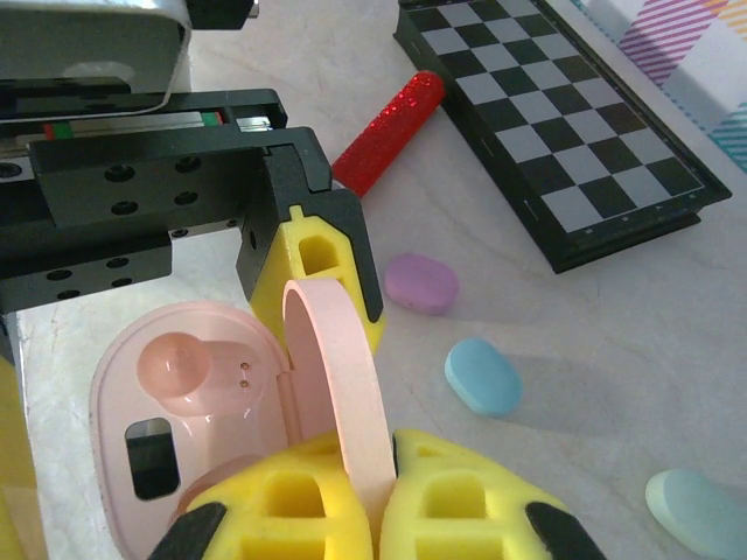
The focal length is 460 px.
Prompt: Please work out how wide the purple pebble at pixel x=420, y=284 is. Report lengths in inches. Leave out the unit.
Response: 2.3

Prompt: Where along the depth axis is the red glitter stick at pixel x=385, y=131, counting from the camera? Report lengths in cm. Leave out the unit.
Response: 42.1

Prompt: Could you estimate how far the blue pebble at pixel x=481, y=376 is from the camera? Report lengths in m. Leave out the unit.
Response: 0.327

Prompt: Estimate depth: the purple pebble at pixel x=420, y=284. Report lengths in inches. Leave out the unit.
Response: 14.1

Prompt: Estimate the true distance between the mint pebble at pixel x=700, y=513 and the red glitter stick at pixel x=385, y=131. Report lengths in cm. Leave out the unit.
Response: 37.3

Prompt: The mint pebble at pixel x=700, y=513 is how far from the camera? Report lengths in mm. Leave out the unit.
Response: 294

